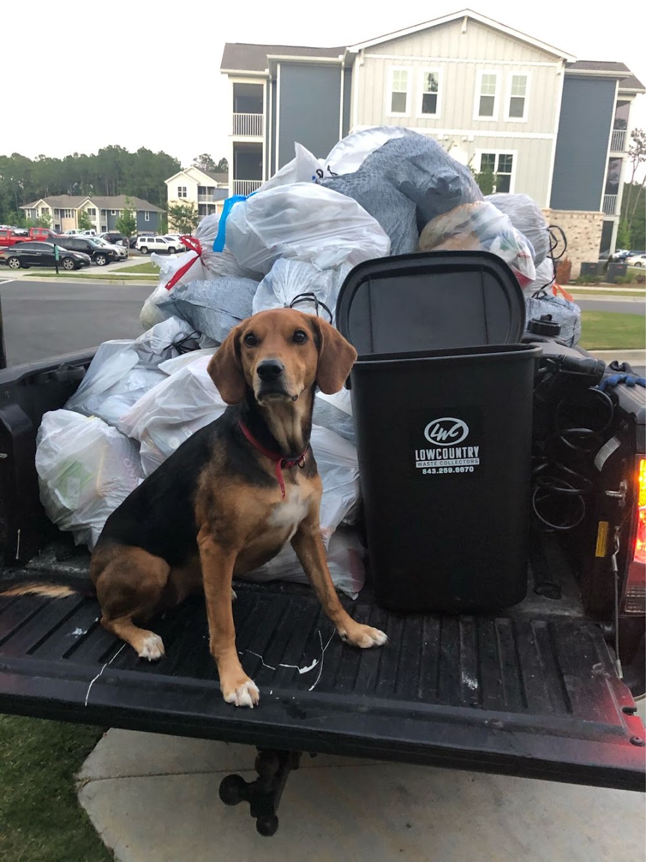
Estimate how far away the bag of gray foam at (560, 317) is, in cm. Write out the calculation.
Endpoints: (525, 320), (581, 320)
Actual size ~ 30.2 cm
Size in the image = 581 - 525 = 56 px
Focal length ~ 690 px
Distance = focal length * actual size / size in the image = 690 * 30.2 / 56 = 372.1 cm
